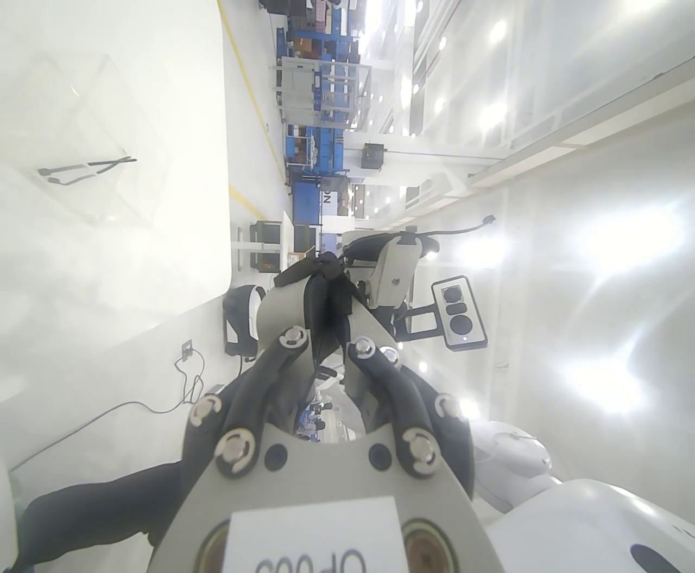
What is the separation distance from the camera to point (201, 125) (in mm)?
429

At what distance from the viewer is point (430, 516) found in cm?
5.3

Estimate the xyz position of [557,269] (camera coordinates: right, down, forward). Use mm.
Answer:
(3506, -240, 3806)

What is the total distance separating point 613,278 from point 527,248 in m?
1.11

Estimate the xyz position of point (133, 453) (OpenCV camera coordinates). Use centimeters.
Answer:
(-97.9, 82.4, 117.9)

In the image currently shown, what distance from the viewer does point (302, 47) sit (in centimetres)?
434.9

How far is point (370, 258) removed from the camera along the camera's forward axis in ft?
0.51

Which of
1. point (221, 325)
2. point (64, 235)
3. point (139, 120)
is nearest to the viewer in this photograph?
point (64, 235)

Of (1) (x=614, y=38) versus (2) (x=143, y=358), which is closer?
(2) (x=143, y=358)

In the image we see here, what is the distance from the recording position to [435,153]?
4939mm

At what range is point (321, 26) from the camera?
4.25m

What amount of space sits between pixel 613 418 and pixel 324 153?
21.189ft

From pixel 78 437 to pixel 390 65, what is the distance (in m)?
7.03

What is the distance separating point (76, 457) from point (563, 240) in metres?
5.48

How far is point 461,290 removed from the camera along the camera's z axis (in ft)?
0.76

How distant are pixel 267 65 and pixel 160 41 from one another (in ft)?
15.08

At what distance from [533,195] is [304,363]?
17.858 ft

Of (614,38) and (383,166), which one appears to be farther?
(383,166)

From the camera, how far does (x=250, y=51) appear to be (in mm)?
2884

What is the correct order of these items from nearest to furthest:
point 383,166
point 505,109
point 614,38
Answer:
1. point 614,38
2. point 505,109
3. point 383,166

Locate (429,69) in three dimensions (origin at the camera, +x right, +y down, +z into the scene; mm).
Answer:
(1996, -4509, 5065)

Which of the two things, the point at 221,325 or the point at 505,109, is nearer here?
the point at 221,325

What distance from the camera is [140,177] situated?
0.28 metres
